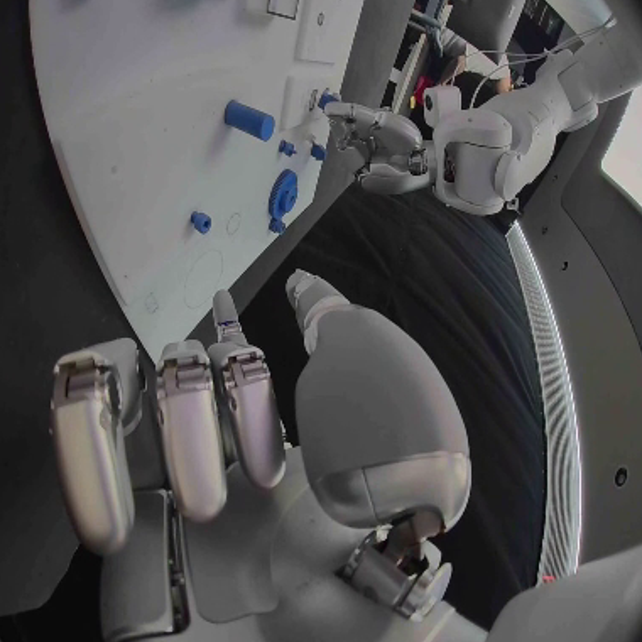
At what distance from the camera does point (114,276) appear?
Looks like 10.5 cm.
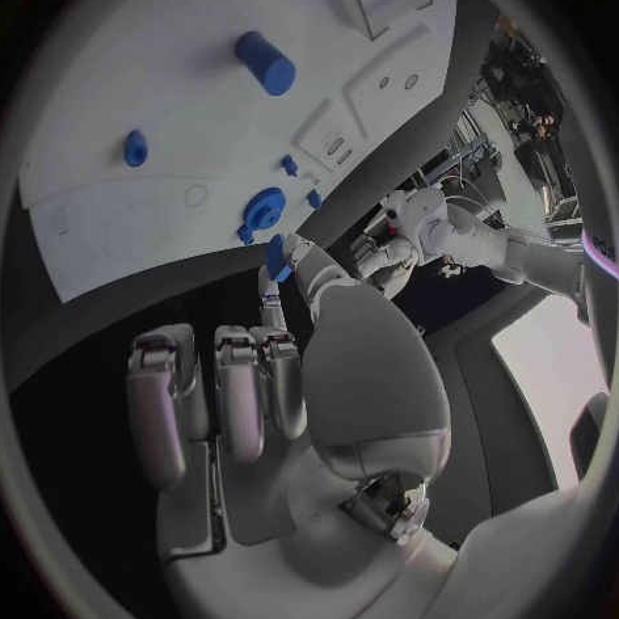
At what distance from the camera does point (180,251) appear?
Looks like 17.0 cm.
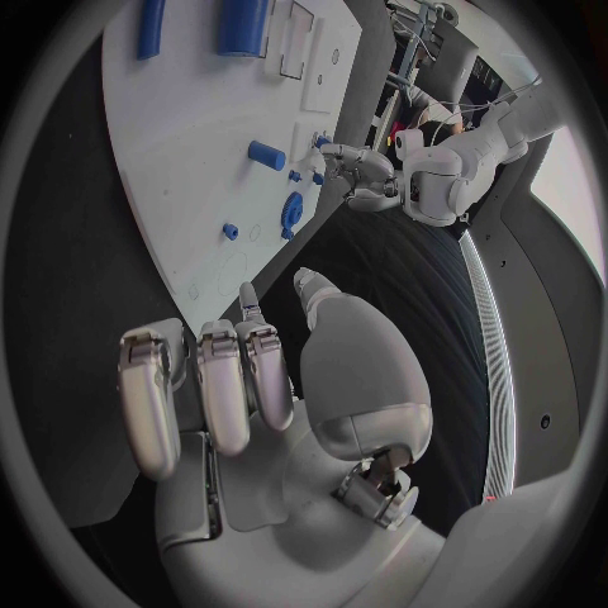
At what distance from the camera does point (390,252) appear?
Looks like 127.5 cm.
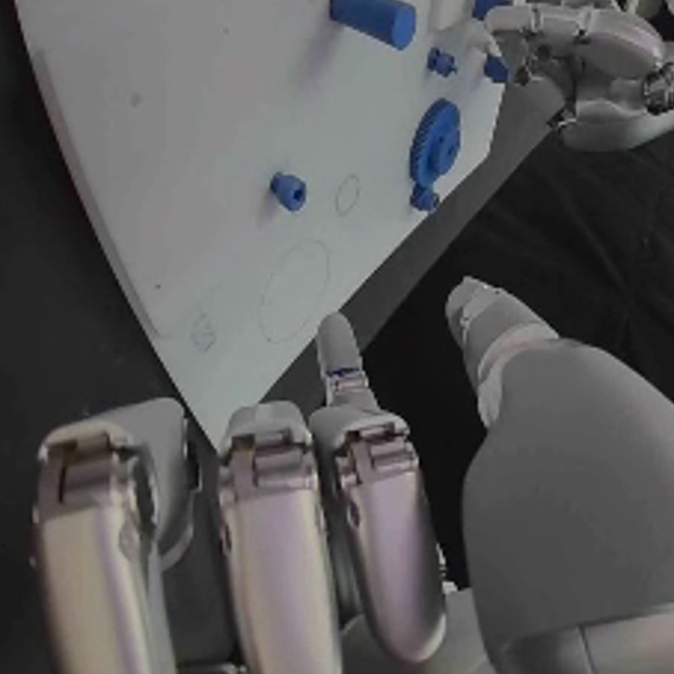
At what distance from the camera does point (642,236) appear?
Looks like 102.3 cm.
